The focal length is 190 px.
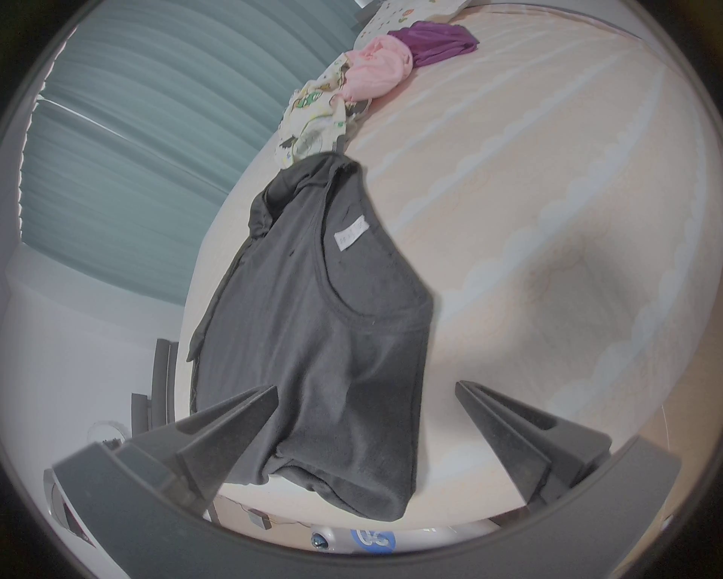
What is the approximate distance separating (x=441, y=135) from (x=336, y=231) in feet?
0.457

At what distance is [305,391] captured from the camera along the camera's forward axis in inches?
5.47

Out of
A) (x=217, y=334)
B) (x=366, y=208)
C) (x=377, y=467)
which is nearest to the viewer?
(x=377, y=467)

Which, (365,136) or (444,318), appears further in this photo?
(365,136)

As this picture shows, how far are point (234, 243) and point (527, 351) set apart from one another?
55.3 centimetres

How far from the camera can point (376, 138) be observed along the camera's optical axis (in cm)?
20.6

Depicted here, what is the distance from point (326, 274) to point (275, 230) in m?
0.148

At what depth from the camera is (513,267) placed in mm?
89

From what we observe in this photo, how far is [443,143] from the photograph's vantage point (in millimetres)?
143

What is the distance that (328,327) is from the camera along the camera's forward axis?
0.487 feet

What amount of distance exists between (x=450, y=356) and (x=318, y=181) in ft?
0.789

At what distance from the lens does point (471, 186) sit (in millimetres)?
116

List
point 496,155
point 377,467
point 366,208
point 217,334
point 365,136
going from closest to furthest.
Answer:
point 377,467 < point 496,155 < point 366,208 < point 365,136 < point 217,334

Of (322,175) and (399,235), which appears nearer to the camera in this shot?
(399,235)

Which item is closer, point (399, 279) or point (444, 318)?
point (444, 318)

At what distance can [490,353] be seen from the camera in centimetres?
8.5

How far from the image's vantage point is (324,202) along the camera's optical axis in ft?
0.668

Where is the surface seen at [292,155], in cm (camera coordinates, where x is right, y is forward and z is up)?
(-10.6, 25.6, 20.9)

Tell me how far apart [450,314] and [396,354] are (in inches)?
1.52

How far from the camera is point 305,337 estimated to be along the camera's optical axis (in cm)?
15.8

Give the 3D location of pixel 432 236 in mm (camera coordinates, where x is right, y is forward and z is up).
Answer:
(48, 125, 36)

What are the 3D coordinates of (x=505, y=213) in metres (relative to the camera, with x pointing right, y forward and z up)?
(0.088, 0.098, 0.047)
